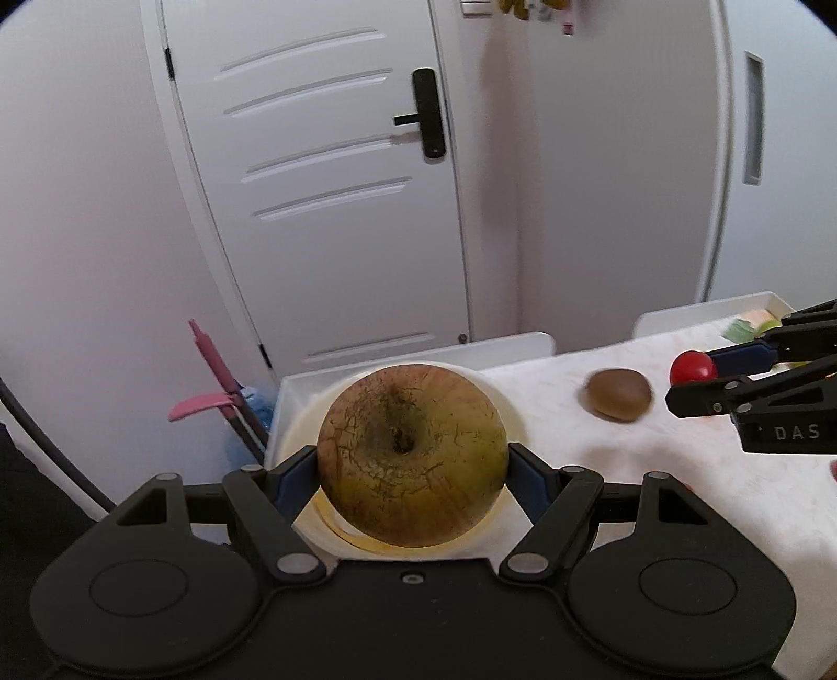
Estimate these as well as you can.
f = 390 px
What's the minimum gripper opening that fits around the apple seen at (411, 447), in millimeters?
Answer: Somewhere near 67 mm.
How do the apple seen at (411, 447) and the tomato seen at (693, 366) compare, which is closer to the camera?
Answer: The apple, I think.
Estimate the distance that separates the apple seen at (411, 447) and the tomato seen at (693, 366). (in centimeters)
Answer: Straight line: 17.2 cm.
